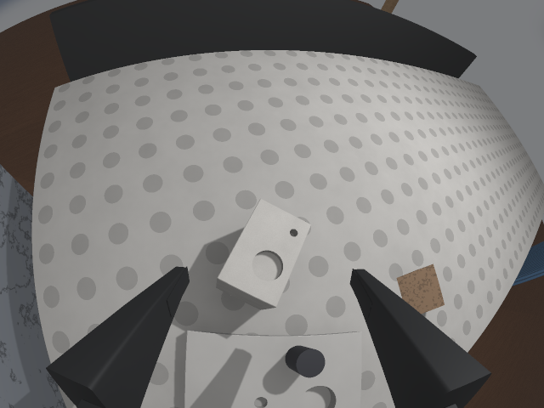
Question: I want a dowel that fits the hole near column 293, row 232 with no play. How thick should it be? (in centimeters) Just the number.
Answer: 0.7

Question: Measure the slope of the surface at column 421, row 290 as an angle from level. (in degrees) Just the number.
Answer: 39

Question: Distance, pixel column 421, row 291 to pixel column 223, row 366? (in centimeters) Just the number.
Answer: 24.9

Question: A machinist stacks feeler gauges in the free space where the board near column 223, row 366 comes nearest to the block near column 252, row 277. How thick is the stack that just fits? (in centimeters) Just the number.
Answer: 2.6

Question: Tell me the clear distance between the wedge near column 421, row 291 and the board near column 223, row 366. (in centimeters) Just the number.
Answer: 8.2

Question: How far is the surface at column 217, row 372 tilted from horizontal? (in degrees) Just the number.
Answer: 0

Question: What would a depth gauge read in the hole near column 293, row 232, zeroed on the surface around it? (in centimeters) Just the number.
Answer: 1.0

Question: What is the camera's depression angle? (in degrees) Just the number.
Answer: 61

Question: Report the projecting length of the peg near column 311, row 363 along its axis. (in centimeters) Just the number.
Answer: 3.4

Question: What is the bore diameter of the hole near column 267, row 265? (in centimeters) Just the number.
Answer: 2.5

